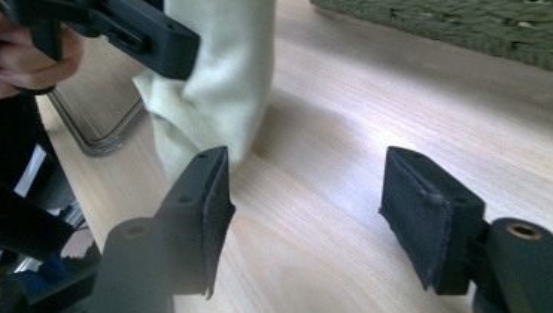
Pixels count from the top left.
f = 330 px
Answer this for the image: point <23, 216> closer to the camera than point <233, 164>? Format: JSON
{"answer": false}
Answer this for the image: point <358, 270> closer to the camera than point <403, 190>? Format: JSON
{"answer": false}
Answer this for the image: point <9, 85> closer to the camera than point <438, 18>? Format: JSON
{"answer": false}
How far from the camera would you say point <258, 242> is? Measure in centimeters. Format: JSON
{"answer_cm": 14.8}
How much is the distance from point <9, 85> to point <258, 242>? Measure in centimeters. Format: JSON
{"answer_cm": 18.8}
